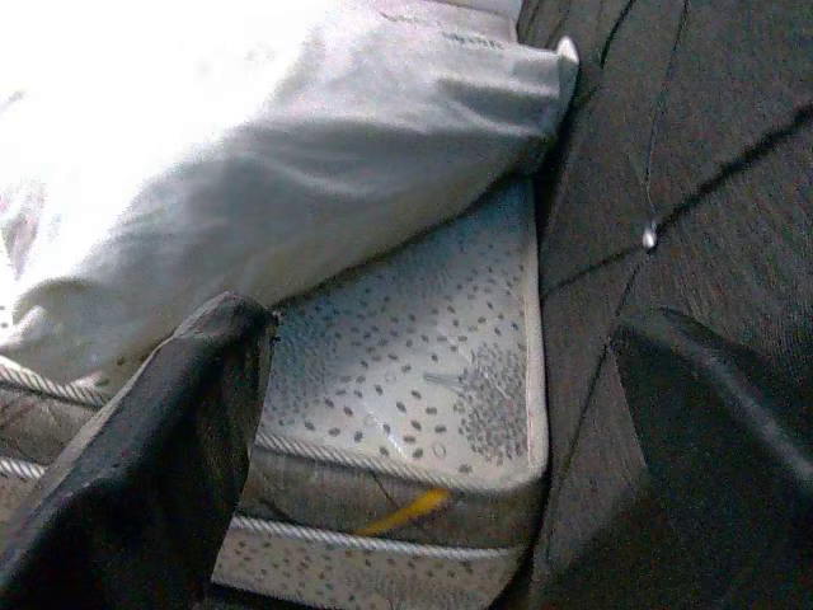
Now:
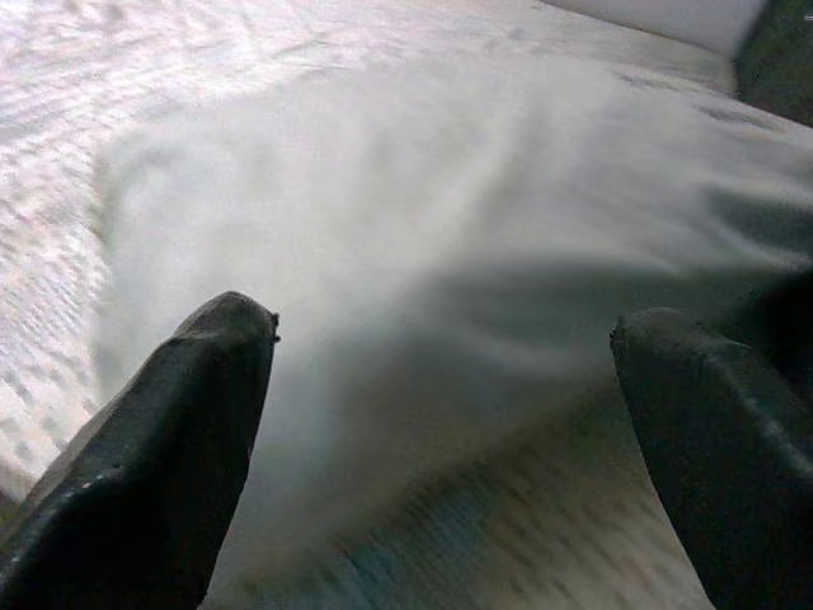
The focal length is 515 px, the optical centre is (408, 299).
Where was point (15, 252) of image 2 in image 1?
out of view
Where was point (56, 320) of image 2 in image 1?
out of view
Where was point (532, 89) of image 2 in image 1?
[314, 24]
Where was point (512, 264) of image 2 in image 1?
[302, 124]
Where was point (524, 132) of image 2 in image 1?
[307, 50]
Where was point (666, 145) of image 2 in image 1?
[413, 54]
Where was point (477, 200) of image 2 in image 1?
[274, 90]
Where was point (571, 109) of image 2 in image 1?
[342, 35]
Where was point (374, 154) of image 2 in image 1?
[195, 69]
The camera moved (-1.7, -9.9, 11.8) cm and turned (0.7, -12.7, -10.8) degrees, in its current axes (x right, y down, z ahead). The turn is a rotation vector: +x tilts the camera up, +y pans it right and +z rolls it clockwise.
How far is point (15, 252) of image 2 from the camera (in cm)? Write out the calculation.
Same point in image 1: out of view, so can't triangulate
Depth by eye ≈ 39.5 cm
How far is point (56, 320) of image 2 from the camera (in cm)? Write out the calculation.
Same point in image 1: out of view, so can't triangulate
Depth by eye ≈ 35.6 cm
